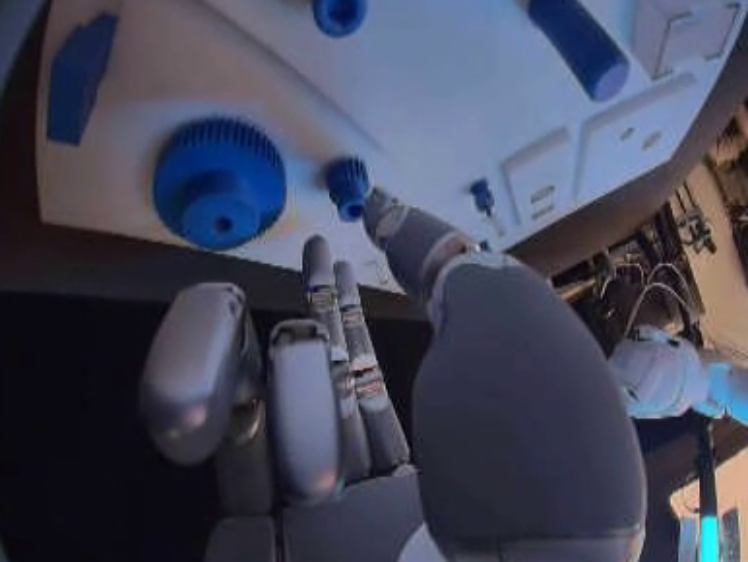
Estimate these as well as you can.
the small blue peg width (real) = 2.1cm
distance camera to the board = 7.1cm
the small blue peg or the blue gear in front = The blue gear
